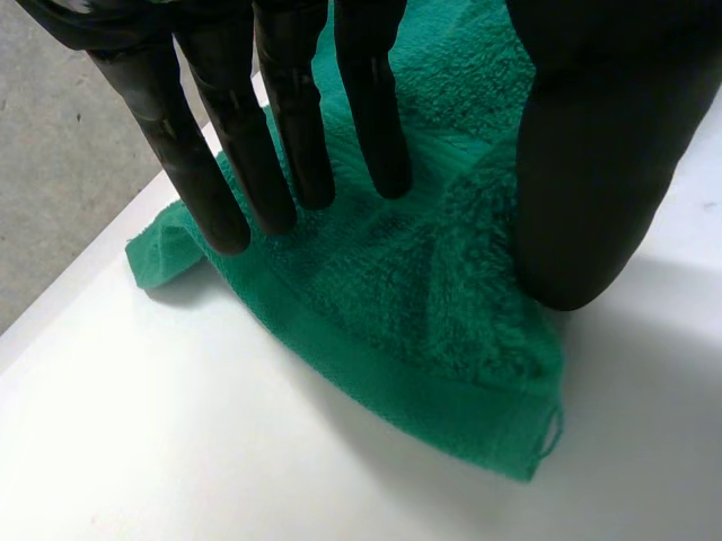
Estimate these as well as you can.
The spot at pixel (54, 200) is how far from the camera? 50.5 centimetres
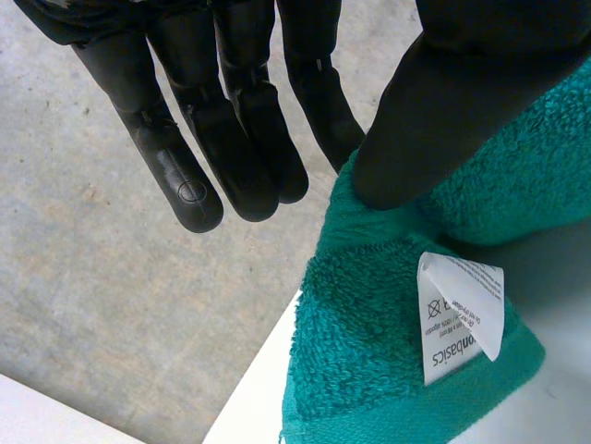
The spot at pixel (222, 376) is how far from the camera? 68.0 centimetres
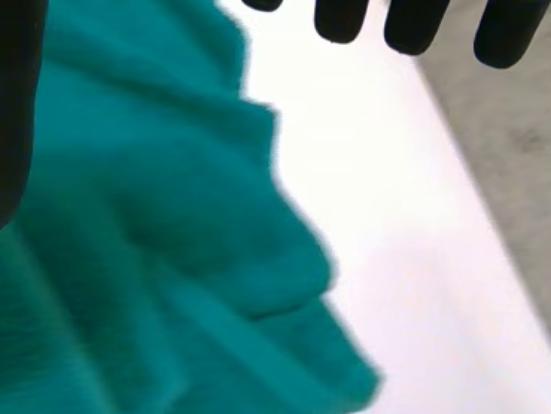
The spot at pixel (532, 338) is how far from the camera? 61.2 centimetres
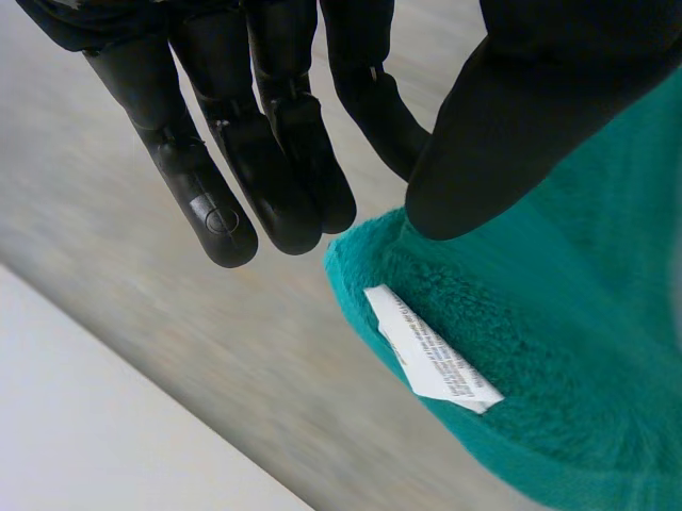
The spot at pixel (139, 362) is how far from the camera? 65.3 centimetres
